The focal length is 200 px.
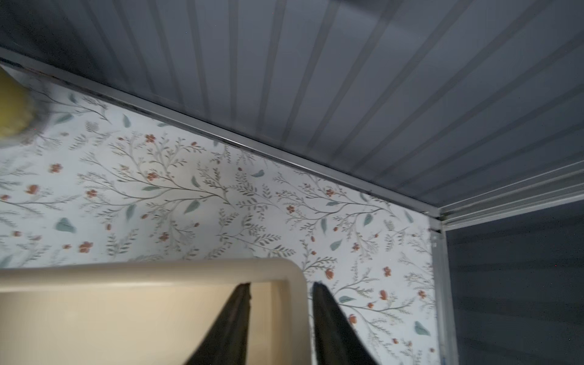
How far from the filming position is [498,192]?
1.274 feet

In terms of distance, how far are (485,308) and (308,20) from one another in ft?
1.78

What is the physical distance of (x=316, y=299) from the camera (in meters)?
0.09

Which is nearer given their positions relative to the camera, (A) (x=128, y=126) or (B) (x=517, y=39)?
(B) (x=517, y=39)

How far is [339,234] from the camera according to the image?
0.40 m

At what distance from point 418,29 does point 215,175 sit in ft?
1.16

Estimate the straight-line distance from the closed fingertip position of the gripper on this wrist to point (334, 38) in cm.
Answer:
26.8

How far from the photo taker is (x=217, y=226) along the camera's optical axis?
0.36 metres

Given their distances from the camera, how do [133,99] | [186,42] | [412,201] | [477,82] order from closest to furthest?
[477,82] → [186,42] → [133,99] → [412,201]

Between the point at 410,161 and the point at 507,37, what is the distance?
8.13 inches

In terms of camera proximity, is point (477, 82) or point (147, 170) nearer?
point (477, 82)

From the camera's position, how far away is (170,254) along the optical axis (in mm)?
324

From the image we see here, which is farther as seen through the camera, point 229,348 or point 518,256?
point 518,256

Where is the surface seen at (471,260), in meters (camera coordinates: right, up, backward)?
(0.392, -0.158, -0.425)

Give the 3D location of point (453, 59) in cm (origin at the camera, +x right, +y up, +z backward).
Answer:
(19.5, 12.8, -23.3)

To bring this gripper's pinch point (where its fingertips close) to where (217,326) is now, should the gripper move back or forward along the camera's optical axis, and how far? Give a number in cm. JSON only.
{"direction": "back", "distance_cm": 2.6}

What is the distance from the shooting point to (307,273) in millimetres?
357

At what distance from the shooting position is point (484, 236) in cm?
41.7

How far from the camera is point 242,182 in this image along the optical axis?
395mm

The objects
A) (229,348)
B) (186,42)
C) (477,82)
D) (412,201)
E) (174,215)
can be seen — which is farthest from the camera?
(412,201)

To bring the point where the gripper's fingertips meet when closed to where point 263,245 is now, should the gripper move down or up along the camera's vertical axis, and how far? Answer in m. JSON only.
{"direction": "down", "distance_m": 0.058}

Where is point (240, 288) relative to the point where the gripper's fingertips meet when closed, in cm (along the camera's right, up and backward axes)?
(-1.9, 0.8, 1.0)

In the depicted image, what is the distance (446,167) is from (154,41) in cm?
53.6

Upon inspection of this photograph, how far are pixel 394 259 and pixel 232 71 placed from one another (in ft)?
1.43

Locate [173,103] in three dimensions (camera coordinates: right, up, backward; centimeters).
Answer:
(-22.8, 14.6, -42.4)

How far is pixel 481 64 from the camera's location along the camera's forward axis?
0.23 m

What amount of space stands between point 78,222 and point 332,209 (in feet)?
1.40
